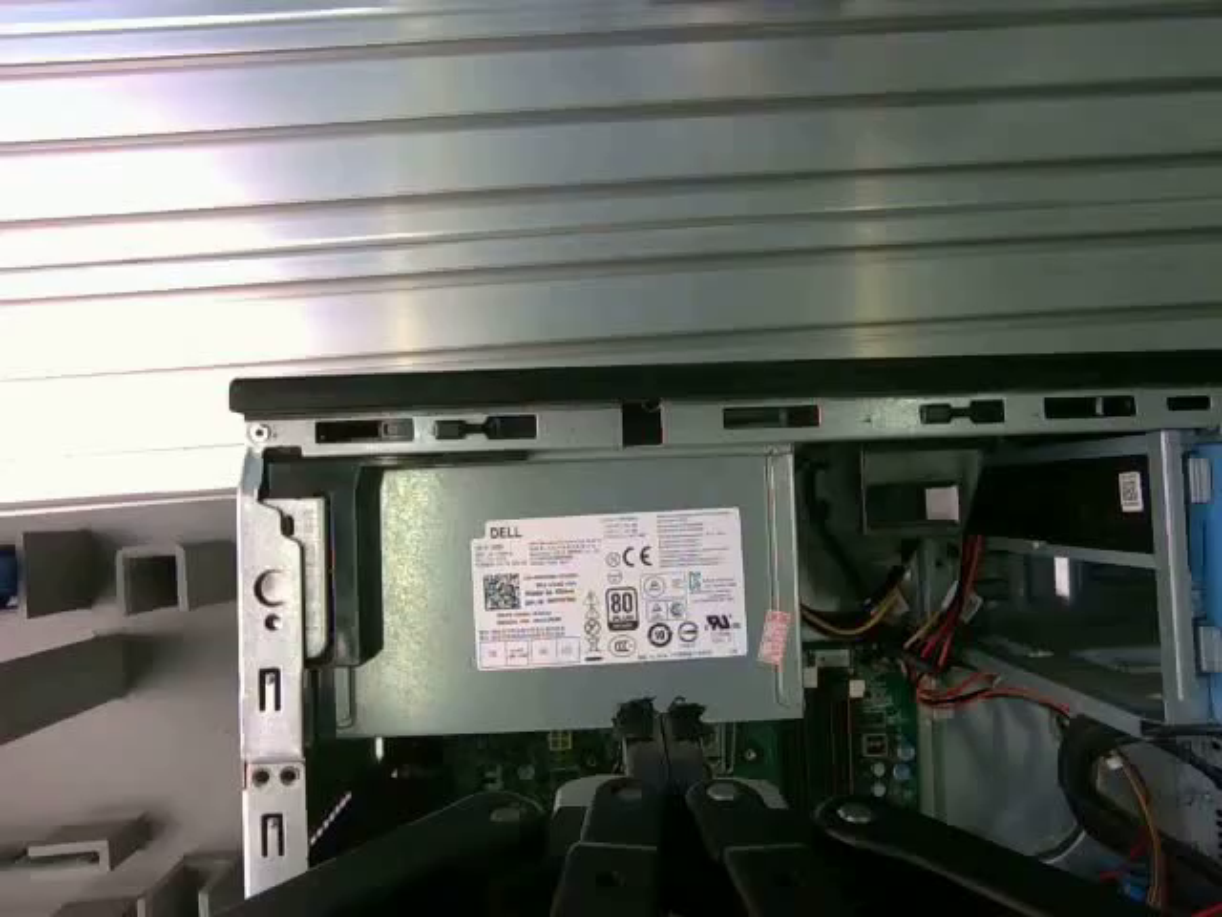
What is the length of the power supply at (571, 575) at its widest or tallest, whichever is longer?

11.8 cm

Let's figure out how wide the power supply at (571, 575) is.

7.6 cm

